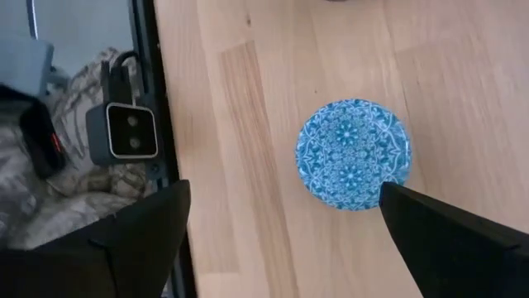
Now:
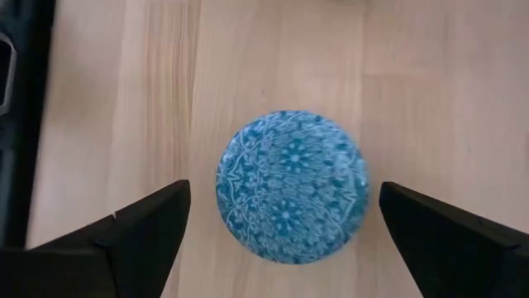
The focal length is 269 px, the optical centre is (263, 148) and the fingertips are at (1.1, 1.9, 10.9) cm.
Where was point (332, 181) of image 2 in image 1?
[379, 144]
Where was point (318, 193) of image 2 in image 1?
[370, 155]
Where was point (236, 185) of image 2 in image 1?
[310, 163]
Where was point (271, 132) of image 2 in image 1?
[325, 120]
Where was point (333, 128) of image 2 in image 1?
[370, 105]
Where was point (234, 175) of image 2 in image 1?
[307, 156]
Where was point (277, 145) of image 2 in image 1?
[331, 128]
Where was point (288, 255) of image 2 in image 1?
[359, 203]
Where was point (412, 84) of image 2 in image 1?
[442, 45]
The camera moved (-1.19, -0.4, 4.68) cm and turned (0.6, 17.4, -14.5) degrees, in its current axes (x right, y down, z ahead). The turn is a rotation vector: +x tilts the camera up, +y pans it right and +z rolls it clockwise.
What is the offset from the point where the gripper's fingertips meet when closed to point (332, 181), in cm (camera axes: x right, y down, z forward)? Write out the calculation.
Match in image 1: (379, 144)
Lens distortion: small
With the camera's turn undone = (379, 144) rotated by (-0.6, -17.4, 14.5) degrees = (289, 164)
Disparity in x = 289 - 332 = -43 px
Pixels from centre = 289 - 263 = 26 px
Depth = (focal length × move right - pixels from centre × move ahead) / disparity = (269 × (-1.19) - 26 × 4.68) / (-43) = (-320.11 - 121.68) / (-43) = -441.79 / (-43) = 10.3 cm
Right of the camera = (x - centre x) × depth / focal length = (332 - 263) × 10.3 / 269 = 2.6 cm
Down from the camera = (y - centre y) × depth / focal length = (181 - 148) × 10.3 / 269 = 1.3 cm
Offset = (right, down, depth) - fingertips = (2.6, 1.3, 10.3) - (1.1, 1.9, 10.9) = (1.5, -0.6, -0.6) cm
Between the fingers? yes
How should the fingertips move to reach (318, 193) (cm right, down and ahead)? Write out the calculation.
Match in image 1: (370, 155)
Lens distortion: small
With the camera's turn undone = (370, 155) rotated by (-0.6, -17.4, 14.5) degrees = (279, 172)
Disparity in x = 279 - 318 = -39 px
Pixels from centre = 279 - 263 = 16 px
Depth = (focal length × move right - pixels from centre × move ahead) / disparity = (269 × (-1.19) - 16 × 4.68) / (-39) = (-320.11 - 74.88) / (-39) = -394.99 / (-39) = 10.1 cm
Right of the camera = (x - centre x) × depth / focal length = (318 - 263) × 10.1 / 269 = 2.1 cm
Down from the camera = (y - centre y) × depth / focal length = (193 - 148) × 10.1 / 269 = 1.7 cm
Offset = (right, down, depth) - fingertips = (2.1, 1.7, 10.1) - (1.1, 1.9, 10.9) = (1.0, -0.2, -0.8) cm
Between the fingers? yes
